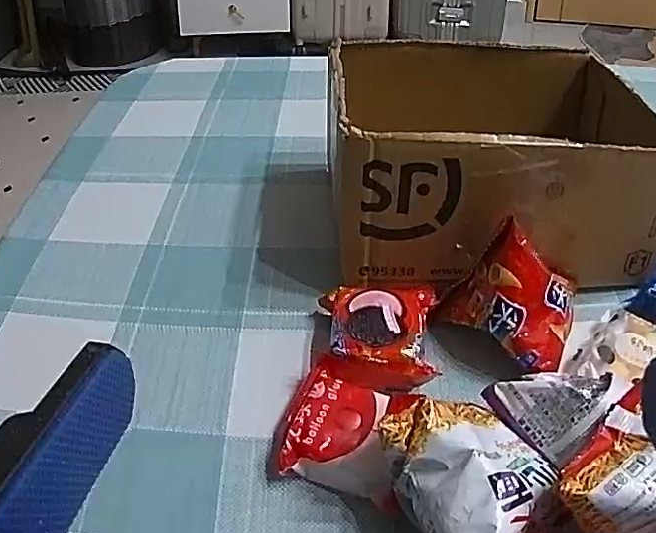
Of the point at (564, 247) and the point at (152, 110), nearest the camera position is the point at (564, 247).
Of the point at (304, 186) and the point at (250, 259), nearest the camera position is the point at (250, 259).
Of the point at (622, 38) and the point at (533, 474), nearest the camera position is the point at (533, 474).
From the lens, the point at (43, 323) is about 17.1 inches away.
